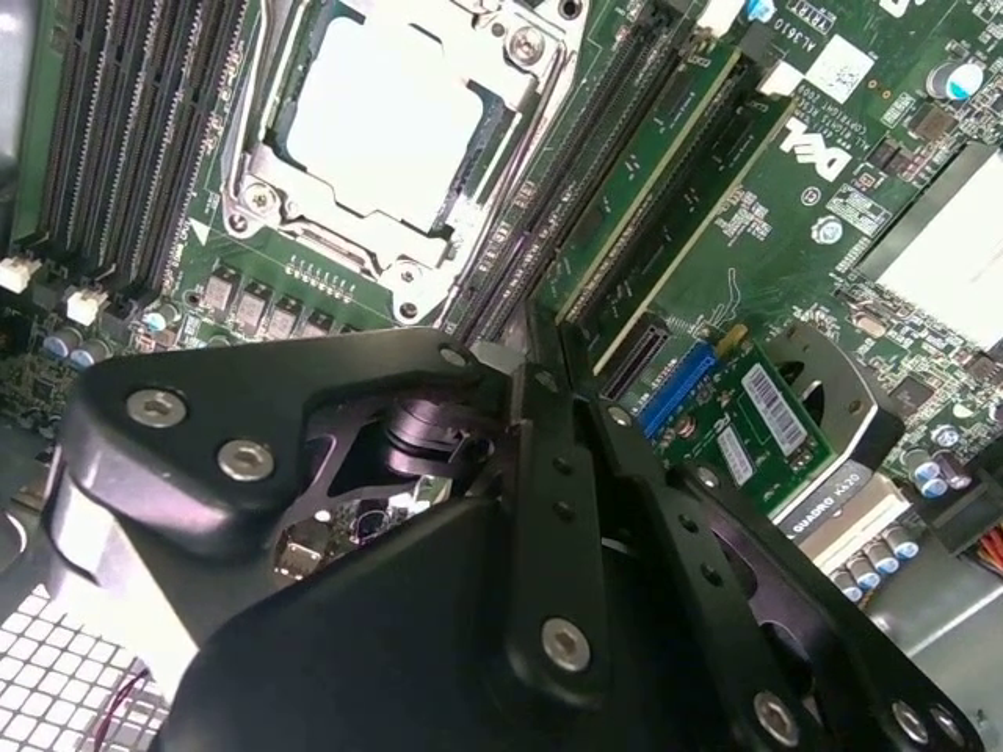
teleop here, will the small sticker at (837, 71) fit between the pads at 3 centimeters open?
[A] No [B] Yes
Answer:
B
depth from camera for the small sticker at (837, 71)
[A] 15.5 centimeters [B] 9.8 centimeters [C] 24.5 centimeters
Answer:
A
